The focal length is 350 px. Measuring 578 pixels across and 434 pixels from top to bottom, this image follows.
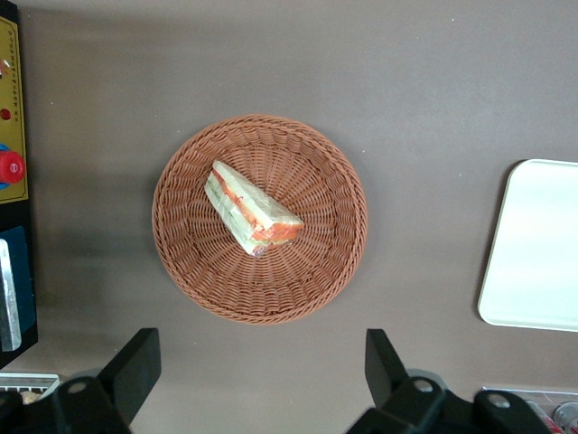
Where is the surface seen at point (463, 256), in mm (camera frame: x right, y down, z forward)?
(269, 54, 545)

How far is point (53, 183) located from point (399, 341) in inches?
23.40

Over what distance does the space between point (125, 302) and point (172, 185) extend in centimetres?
22.6

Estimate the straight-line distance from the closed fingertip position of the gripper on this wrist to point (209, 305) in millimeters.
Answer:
366

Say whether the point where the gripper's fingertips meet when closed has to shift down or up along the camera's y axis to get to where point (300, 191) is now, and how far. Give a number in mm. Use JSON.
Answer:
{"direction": "up", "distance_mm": 96}

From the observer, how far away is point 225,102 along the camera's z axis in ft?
1.606

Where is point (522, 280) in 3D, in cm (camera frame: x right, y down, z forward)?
(36.6, 9.3, 55.1)

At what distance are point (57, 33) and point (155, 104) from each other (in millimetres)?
154

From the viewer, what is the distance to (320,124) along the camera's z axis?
19.55 inches

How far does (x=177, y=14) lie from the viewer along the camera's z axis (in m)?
0.464

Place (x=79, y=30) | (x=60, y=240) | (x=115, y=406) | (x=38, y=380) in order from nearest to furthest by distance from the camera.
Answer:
(x=115, y=406) → (x=79, y=30) → (x=60, y=240) → (x=38, y=380)

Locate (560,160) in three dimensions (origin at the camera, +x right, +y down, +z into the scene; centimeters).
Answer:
(39.3, -8.9, 50.8)

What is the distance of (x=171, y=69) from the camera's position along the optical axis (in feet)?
1.573

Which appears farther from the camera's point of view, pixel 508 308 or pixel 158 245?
pixel 508 308

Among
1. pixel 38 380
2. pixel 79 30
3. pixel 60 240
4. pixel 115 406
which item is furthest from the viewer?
pixel 38 380

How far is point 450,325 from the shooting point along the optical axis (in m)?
0.574

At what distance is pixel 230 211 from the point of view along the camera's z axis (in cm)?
43.4

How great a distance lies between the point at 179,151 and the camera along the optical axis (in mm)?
453

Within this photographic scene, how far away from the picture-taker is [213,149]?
1.568 ft

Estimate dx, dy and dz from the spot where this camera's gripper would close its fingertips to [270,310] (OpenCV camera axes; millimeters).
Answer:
(-19, 79, 355)

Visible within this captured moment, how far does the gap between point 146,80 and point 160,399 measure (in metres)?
0.521

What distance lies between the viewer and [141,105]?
491mm

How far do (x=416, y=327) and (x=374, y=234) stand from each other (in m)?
0.178

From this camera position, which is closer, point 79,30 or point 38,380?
point 79,30

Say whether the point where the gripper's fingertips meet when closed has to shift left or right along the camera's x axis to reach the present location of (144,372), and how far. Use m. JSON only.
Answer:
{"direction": "left", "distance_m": 0.044}

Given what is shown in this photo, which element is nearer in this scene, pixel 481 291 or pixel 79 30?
pixel 79 30

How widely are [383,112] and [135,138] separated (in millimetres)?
355
